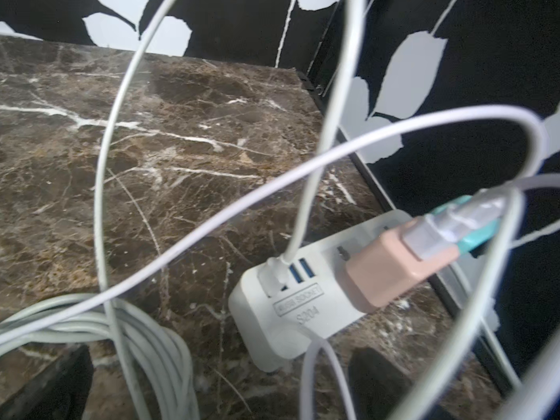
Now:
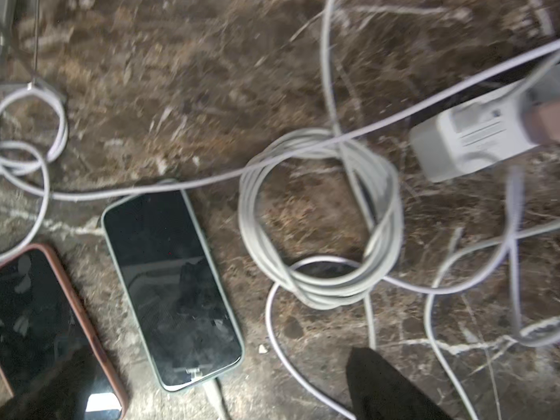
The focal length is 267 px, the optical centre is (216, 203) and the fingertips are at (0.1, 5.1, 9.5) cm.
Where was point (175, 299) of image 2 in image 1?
out of view
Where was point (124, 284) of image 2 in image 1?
out of view
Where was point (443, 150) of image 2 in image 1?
[256, 322]
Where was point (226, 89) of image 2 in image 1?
out of view
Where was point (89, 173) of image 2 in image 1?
out of view
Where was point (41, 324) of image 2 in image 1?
out of view
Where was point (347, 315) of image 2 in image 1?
out of view
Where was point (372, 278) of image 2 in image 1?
out of view
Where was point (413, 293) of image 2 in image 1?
out of view
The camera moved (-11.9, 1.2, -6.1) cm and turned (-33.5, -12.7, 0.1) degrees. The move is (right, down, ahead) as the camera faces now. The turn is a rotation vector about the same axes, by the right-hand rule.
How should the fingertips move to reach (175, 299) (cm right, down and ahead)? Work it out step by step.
Match in image 1: out of view, so can't triangulate
Depth by eye: about 21.4 cm
Right of the camera: about -3.3 cm
Down from the camera: about 7.1 cm
Offset = (right, down, depth) - fingertips = (-3.3, 7.1, 21.4) - (0.1, 5.1, 9.5) = (-3.4, 2.0, 11.9) cm
Between the fingers? no
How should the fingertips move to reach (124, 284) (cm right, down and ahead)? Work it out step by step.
Match in image 1: out of view, so can't triangulate
Depth by eye: about 21.7 cm
Right of the camera: about -7.5 cm
Down from the camera: about 6.1 cm
Offset = (right, down, depth) - fingertips = (-7.5, 6.1, 21.7) - (0.1, 5.1, 9.5) = (-7.6, 1.0, 12.2) cm
Between the fingers? no
